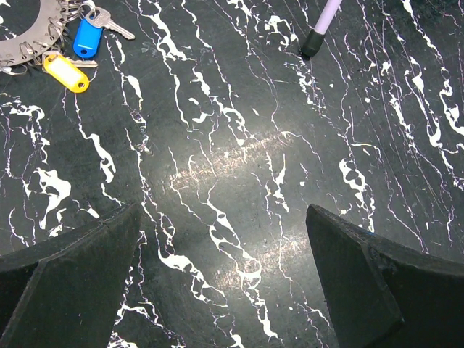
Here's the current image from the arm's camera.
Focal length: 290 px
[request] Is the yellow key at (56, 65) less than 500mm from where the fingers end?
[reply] yes
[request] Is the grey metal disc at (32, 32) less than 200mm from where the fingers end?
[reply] no
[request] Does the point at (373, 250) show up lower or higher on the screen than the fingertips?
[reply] lower
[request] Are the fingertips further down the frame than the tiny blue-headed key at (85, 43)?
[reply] yes
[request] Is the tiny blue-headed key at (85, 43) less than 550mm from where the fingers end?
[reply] yes
